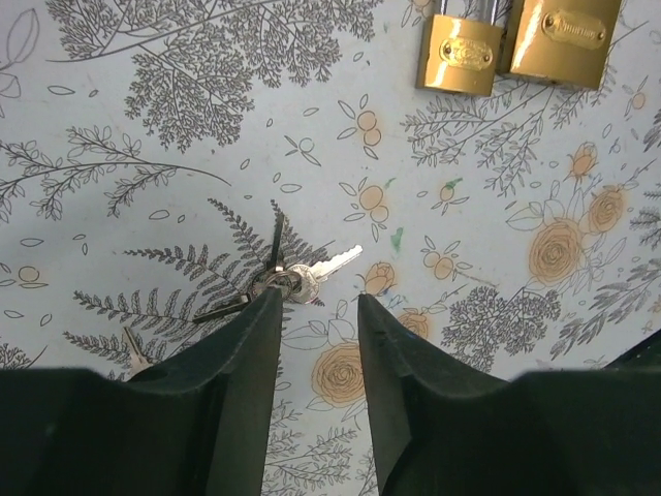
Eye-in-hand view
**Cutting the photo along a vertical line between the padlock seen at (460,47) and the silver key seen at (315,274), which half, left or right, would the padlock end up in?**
right

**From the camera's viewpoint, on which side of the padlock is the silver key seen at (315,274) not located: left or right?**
right

